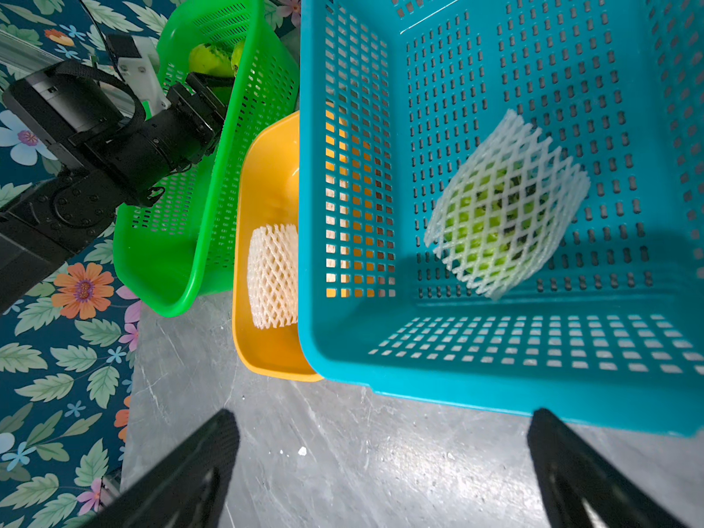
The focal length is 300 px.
Guess how far the surface at (538, 243) is from the lens.
169 mm from the camera.
Guess how far the surface at (361, 96) is from the lens.
273 mm from the camera.
Guess how far the surface at (639, 115) is from the lens.
187 mm from the camera.
Guess how far the surface at (410, 195) is from the lens.
289 mm from the camera.
Guess how far the surface at (300, 485) is from the lens.
343 mm from the camera.
Guess how far the surface at (365, 306) is from the lens.
247 mm from the camera.
Estimate depth: the surface at (671, 381).
It's about 105 mm away.
